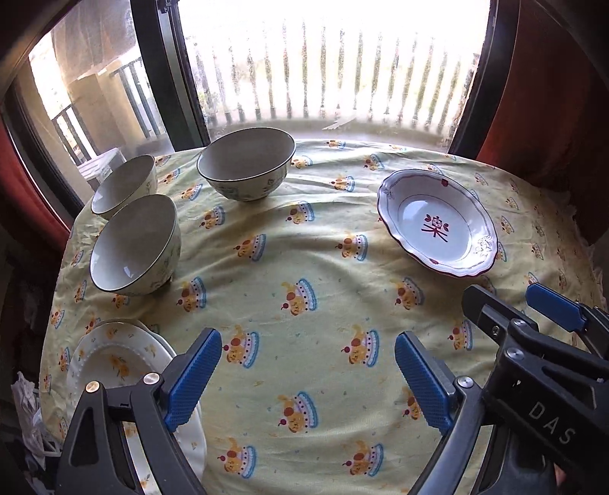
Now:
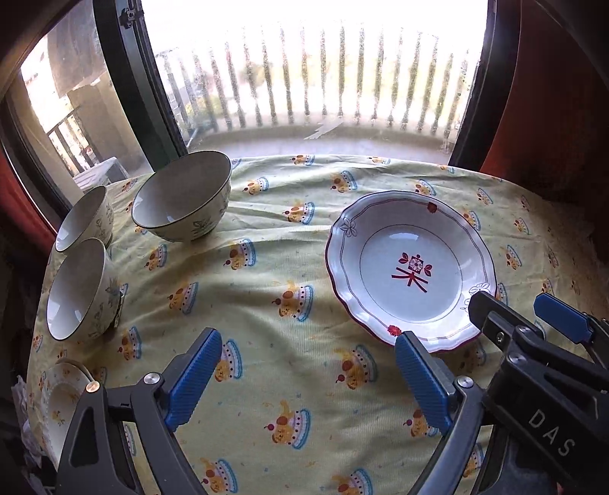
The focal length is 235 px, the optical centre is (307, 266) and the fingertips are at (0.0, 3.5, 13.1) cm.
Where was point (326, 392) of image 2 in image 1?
[389, 313]
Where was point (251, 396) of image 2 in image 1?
[326, 324]
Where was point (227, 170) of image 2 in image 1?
[291, 142]
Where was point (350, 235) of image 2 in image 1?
[390, 197]
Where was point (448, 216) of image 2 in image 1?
[457, 189]
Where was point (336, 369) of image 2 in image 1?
[394, 294]
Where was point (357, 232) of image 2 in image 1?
[394, 197]
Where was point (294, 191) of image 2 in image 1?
[334, 167]
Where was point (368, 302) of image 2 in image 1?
[412, 243]
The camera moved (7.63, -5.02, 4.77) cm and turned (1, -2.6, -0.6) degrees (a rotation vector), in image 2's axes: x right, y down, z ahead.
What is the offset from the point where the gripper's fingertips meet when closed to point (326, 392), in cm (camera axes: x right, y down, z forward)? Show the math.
Same point in image 1: (389, 313)
Lens distortion: significant, but it mostly cancels in the depth
Corrected for the turn = (389, 313) rotated by (-1, 2.6, 0.6) degrees = (401, 319)
Shift in x = 401 - 326 = 75 px
Pixels from centre = 401 - 307 = 94 px
Depth = (focal length * move right - pixels from centre * move ahead) / shift = (235 * 7.63 - 94 * 4.77) / 75 = (1793.05 - 448.38) / 75 = 1344.67 / 75 = 17.9 cm
Right of the camera ≈ 1.6 cm
Down from the camera ≈ 10.8 cm
Offset = (right, down, depth) - fingertips = (1.6, 10.8, 17.9) - (0.0, 3.5, 13.1) = (1.6, 7.3, 4.8) cm
Between the fingers? no
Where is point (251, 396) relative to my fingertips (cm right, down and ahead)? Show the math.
Same point in image 1: (326, 324)
Lens distortion: too large to triangulate
Estimated depth ≈ 17.3 cm
Right of the camera ≈ -4.7 cm
Down from the camera ≈ 11.0 cm
Offset = (right, down, depth) - fingertips = (-4.7, 11.0, 17.3) - (0.0, 3.5, 13.1) = (-4.7, 7.5, 4.2) cm
Between the fingers? no
